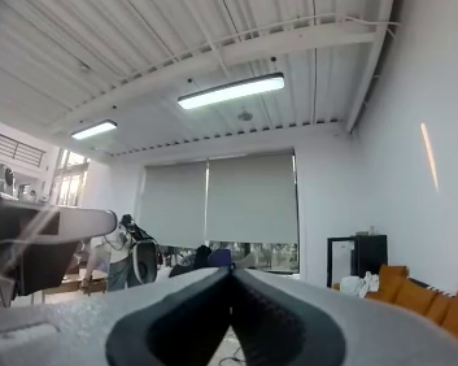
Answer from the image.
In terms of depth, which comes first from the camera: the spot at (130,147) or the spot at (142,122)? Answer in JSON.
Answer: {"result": "spot at (142,122)"}
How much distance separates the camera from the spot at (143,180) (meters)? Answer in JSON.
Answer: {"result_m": 4.67}
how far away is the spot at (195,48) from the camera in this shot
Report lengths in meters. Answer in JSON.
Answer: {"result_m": 1.78}
